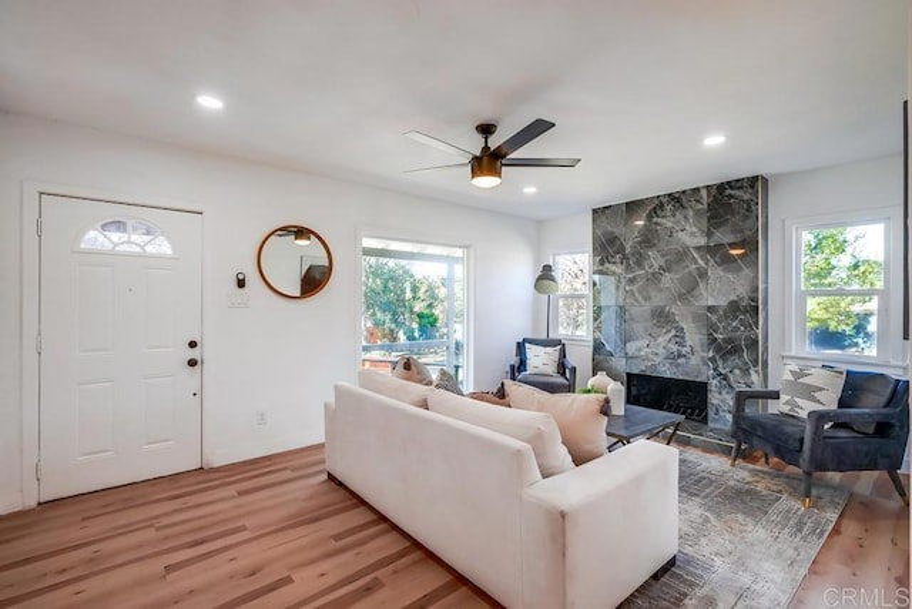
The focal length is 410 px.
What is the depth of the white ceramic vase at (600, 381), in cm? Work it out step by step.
Edges: (587, 381), (613, 381)
Real size ~ 20.7 cm
Size in the image = 613 - 587 = 26 px
Depth = focal length * real size / size in the image = 410 * 20.7 / 26 = 326.4 cm
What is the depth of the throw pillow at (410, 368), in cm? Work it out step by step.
Edges: (393, 368), (433, 380)
Real size ~ 29.3 cm
Size in the image = sqrt((433 - 393)**2 + (380 - 368)**2) = 42 px
Depth = focal length * real size / size in the image = 410 * 29.3 / 42 = 286.0 cm
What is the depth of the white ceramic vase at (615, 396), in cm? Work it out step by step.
Edges: (615, 380), (615, 415)
Real size ~ 27.5 cm
Size in the image = 415 - 380 = 35 px
Depth = focal length * real size / size in the image = 410 * 27.5 / 35 = 322.1 cm
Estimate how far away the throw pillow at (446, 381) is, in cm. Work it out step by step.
Edges: (433, 384), (463, 393)
Real size ~ 20.9 cm
Size in the image = sqrt((463 - 433)**2 + (393 - 384)**2) = 31 px
Depth = focal length * real size / size in the image = 410 * 20.9 / 31 = 276.4 cm
